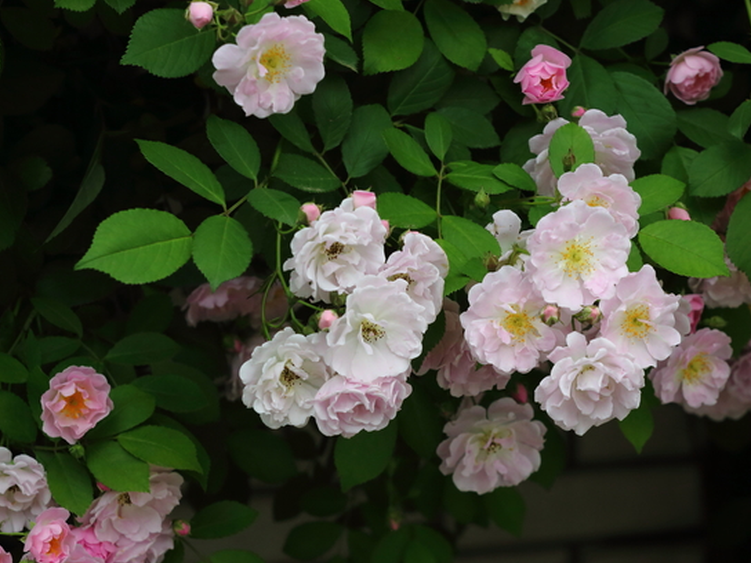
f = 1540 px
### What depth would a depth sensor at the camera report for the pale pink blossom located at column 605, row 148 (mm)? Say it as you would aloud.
seven hundred sixteen millimetres

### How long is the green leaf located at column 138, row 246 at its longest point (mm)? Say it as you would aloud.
fifty millimetres

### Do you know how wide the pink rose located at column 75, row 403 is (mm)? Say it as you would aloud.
thirty-six millimetres

